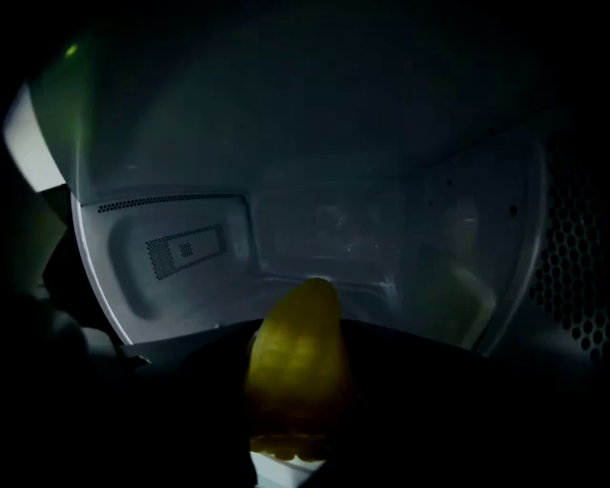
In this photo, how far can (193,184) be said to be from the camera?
160 millimetres

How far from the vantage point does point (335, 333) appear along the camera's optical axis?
8.2cm

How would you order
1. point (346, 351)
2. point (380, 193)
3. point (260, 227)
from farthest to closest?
point (260, 227) > point (380, 193) > point (346, 351)

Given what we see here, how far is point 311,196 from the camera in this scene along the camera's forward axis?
0.748 feet

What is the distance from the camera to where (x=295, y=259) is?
276 mm

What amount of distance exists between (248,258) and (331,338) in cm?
25.7

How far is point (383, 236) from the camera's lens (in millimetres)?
204

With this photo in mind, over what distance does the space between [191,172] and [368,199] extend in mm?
245

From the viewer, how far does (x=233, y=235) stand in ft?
0.87

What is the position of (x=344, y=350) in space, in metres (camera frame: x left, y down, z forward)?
(-0.024, 0.061, 0.074)

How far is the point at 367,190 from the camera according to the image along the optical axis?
0.19 metres

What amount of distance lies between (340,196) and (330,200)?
1.8 centimetres

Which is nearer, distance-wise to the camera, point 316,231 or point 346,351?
point 346,351

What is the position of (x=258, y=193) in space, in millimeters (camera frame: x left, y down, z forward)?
(89, -106, 264)

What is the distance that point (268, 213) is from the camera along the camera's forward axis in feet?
0.89

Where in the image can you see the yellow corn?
(296, 353)

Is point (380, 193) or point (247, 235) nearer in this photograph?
point (380, 193)

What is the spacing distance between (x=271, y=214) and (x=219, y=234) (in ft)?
0.34
